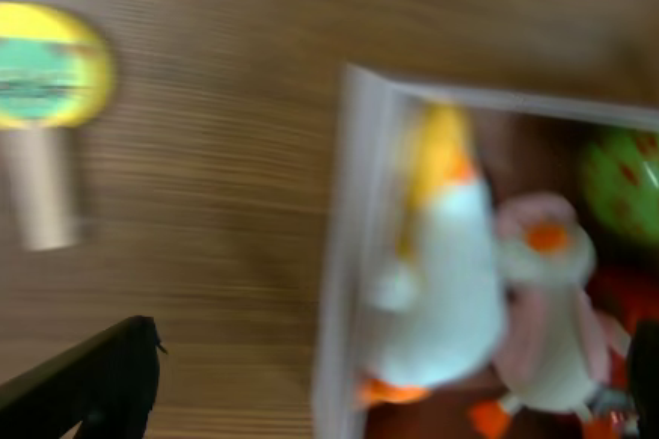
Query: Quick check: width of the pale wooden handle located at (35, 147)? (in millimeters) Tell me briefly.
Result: About 26 mm, judging by the image.
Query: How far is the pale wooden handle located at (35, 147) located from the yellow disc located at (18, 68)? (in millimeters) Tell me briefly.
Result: Roughly 31 mm in a straight line.
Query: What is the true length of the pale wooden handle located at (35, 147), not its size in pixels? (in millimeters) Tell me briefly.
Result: around 53 mm
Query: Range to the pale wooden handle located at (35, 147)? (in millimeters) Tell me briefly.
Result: 195 mm, roughly.
